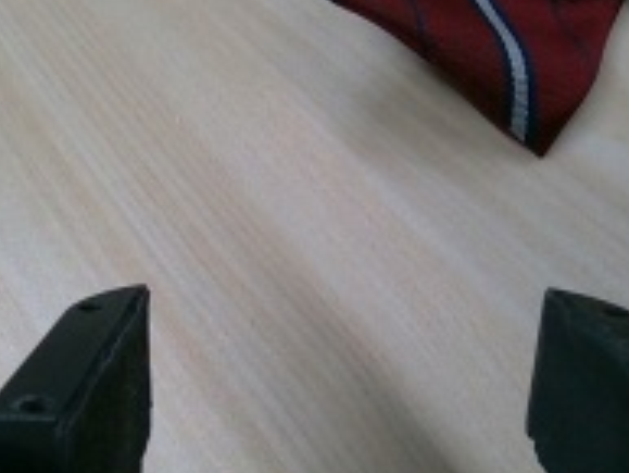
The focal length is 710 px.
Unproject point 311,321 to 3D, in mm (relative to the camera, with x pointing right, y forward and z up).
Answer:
(-1, 152, -18)

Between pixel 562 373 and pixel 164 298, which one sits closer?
pixel 562 373

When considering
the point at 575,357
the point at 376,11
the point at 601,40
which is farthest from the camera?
the point at 601,40

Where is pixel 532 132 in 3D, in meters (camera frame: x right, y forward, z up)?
(0.047, 0.157, 0.022)

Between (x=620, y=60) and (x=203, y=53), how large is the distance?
0.099 m

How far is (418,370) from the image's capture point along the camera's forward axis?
5.74 inches

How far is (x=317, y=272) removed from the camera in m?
0.156

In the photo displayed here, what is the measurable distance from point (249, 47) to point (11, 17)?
6.9cm

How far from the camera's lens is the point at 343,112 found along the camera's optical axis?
0.560 feet

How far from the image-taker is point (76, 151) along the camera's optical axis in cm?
17.5

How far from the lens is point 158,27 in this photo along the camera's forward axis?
18.7 cm

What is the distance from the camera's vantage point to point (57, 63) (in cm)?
18.6

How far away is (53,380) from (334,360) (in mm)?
83

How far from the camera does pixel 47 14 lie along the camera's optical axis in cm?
19.3

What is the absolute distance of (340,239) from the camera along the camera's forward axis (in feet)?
0.521

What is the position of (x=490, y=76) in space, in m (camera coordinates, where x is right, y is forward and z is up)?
(0.036, 0.151, 0.033)

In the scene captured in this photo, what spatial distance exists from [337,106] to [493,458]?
0.087 metres

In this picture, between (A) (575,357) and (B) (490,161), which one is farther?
(B) (490,161)

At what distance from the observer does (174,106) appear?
17.7 cm

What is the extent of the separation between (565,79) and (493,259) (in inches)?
1.62

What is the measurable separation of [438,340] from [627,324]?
0.061 metres

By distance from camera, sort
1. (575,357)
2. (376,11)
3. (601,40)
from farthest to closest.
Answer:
(601,40)
(376,11)
(575,357)
